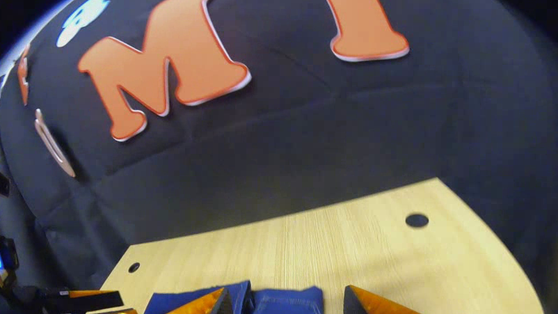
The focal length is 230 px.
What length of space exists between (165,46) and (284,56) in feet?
0.772

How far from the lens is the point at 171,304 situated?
332mm

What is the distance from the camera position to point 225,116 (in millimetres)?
435

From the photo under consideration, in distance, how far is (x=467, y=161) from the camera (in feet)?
1.559

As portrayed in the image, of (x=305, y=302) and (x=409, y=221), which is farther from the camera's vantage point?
(x=409, y=221)

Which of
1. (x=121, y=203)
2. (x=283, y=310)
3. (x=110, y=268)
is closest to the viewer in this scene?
(x=283, y=310)

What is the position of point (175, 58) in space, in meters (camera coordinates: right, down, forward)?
(-0.198, -0.230, 0.366)

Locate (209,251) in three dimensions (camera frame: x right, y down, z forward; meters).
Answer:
(-0.188, 0.278, 0.521)

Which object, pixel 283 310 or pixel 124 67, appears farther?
pixel 124 67

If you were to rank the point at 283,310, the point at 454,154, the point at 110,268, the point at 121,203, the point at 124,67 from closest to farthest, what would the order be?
the point at 283,310 → the point at 124,67 → the point at 454,154 → the point at 121,203 → the point at 110,268

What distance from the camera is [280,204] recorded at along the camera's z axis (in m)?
0.559

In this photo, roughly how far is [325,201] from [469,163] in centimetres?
46.4

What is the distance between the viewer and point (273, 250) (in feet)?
1.509

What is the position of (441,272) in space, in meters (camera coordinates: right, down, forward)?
(0.281, 0.204, 0.253)

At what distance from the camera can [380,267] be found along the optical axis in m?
0.323

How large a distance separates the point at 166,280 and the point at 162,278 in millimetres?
22

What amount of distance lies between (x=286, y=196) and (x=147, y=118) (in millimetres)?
395

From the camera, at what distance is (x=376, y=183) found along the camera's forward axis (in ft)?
1.763

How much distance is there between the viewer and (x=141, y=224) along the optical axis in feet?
1.956

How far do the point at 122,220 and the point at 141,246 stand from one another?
0.506 ft

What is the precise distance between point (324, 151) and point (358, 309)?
1.336 ft

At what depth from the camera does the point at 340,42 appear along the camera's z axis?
1.166 feet
